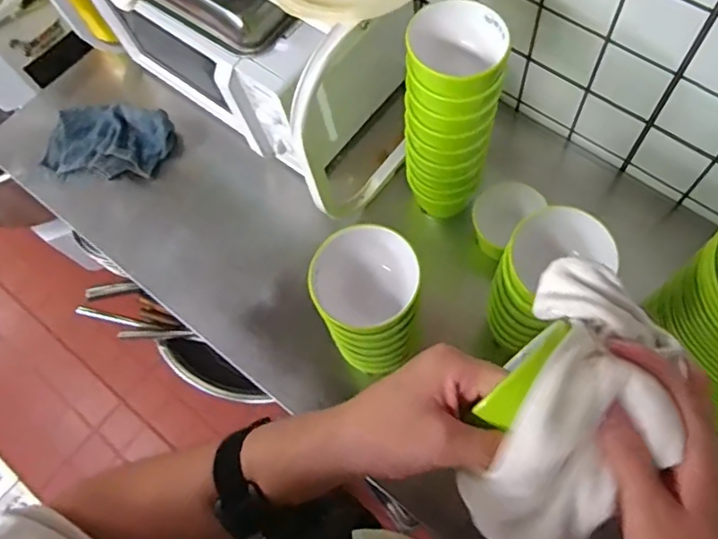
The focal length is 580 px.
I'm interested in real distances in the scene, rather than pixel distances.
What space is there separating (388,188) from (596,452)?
0.67 metres

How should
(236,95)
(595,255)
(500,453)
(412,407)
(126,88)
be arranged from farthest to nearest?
1. (126,88)
2. (236,95)
3. (595,255)
4. (412,407)
5. (500,453)

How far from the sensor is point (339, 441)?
35.2cm

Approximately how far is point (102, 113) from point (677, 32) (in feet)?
2.96

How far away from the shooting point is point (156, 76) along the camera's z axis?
1102mm

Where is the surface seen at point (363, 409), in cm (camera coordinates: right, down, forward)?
(0.4, 8.5, 35.6)

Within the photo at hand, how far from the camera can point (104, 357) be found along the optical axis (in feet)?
5.73

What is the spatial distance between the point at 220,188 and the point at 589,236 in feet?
2.07

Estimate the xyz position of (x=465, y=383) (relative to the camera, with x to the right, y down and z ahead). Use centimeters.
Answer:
(6.5, 6.8, 34.8)

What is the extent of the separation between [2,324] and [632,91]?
6.287 feet

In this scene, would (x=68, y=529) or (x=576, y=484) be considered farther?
(x=68, y=529)

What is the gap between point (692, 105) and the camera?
72.1cm

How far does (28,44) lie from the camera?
110.1 centimetres

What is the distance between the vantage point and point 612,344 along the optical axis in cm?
35.4

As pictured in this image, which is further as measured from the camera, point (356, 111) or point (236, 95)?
point (356, 111)

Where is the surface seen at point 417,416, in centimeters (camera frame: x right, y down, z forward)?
(3.5, 8.6, 34.2)

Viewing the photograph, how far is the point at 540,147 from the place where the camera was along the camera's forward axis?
100.7cm

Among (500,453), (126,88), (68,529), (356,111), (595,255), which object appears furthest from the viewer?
(126,88)

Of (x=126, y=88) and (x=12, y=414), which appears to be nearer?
(x=126, y=88)

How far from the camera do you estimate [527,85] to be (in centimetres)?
91.3

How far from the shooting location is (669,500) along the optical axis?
1.003 ft

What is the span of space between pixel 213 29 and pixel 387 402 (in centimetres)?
57.2

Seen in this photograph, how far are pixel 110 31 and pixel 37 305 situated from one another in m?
1.10
